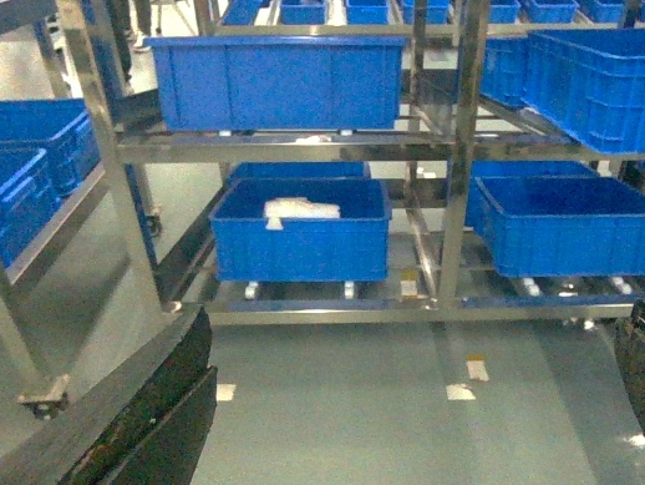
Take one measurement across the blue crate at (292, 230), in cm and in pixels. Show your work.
Real size ≈ 39.8 cm
Edges: (214, 230), (387, 230)
Size in the image = 387 − 214 = 173 px
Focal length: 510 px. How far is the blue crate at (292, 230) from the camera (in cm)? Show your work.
Distance = focal length × real size ÷ size in the image = 510 × 39.8 ÷ 173 = 117.3 cm
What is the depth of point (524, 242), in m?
1.211
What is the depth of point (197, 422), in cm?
8.9
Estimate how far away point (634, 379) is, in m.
0.101
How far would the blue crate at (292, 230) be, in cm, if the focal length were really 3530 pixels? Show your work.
Distance = focal length × real size ÷ size in the image = 3530 × 39.8 ÷ 173 = 812.1 cm
